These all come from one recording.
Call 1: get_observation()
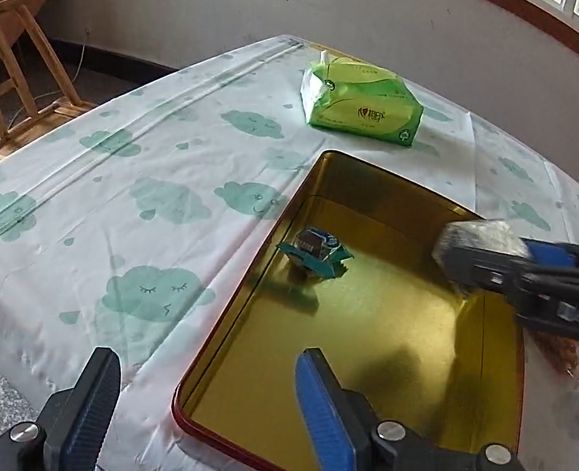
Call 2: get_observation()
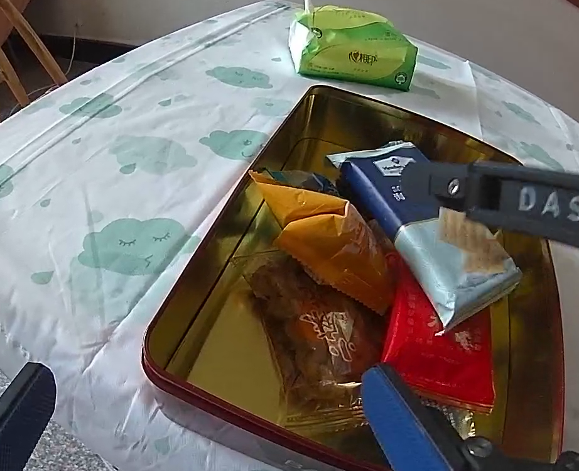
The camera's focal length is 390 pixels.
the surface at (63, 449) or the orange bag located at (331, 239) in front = orange bag located at (331, 239)
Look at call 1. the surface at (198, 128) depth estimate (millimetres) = 383
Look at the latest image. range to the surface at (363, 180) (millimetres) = 208
